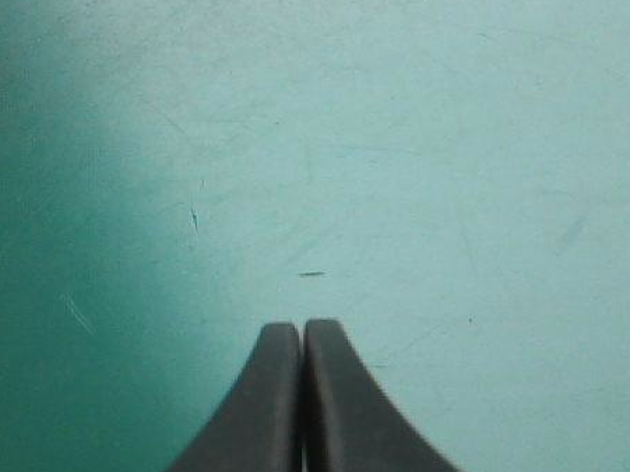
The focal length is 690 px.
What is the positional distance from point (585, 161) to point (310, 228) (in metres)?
0.11

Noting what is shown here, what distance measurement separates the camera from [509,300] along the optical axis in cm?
24.8

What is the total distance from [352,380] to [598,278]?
18.4 centimetres

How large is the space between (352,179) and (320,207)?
17mm

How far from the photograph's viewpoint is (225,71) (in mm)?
285

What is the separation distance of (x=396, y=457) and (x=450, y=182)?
19.8 cm

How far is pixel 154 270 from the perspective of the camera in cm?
25.0

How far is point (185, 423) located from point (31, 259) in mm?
83

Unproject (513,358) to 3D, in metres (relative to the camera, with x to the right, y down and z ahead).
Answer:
(0.067, 0.041, 0.241)

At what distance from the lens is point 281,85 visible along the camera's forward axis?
0.28m

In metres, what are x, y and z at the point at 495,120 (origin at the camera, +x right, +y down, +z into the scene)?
(0.072, -0.047, 0.278)

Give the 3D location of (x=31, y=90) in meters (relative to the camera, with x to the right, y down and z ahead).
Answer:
(-0.116, -0.060, 0.278)

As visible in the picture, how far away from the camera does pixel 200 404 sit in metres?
0.23

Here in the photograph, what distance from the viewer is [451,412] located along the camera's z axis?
233mm

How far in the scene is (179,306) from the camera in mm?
244

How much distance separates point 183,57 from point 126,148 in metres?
0.05

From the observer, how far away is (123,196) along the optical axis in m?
0.26

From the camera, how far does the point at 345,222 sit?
0.26 m
